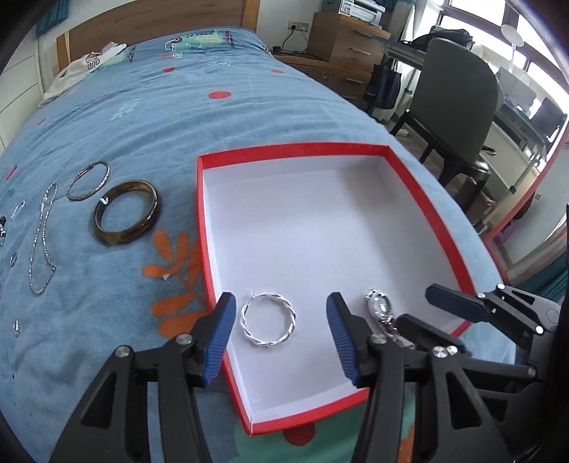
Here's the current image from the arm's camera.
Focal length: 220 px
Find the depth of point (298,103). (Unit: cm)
33.4 centimeters.
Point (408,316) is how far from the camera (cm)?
12.0 centimeters.
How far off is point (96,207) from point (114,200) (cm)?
2.2 centimeters.
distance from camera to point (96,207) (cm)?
15.8 centimeters.
